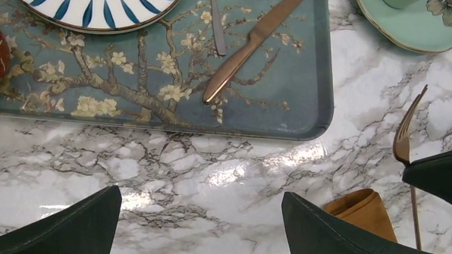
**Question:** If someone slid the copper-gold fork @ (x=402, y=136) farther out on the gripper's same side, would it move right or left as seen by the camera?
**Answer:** right

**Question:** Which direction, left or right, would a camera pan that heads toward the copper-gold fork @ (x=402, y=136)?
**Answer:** right

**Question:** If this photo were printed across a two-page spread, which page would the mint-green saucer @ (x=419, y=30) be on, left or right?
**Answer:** right

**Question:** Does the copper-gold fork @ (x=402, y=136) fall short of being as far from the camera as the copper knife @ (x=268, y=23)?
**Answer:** yes

